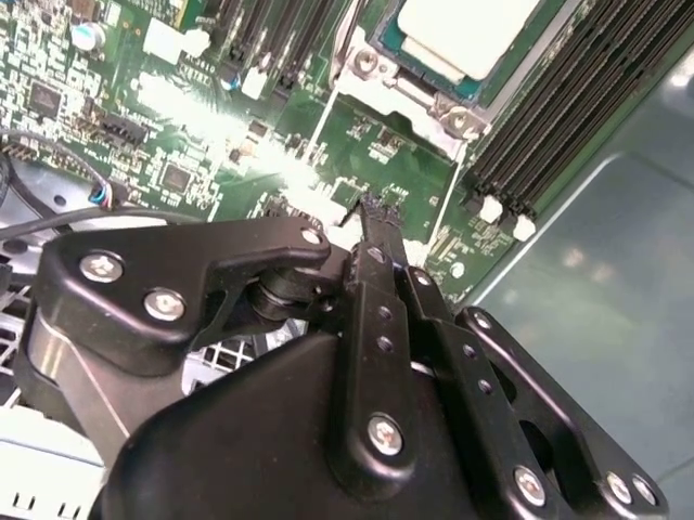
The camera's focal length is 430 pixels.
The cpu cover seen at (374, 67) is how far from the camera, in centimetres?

About 17 cm from the camera.

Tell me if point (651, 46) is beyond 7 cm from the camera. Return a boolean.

True

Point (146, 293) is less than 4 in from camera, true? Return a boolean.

True

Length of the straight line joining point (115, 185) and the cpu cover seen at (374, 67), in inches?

About 5 in, straight-line.

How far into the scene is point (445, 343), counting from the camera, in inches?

It's 4 in away.

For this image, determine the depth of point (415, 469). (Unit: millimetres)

That's 68 mm.

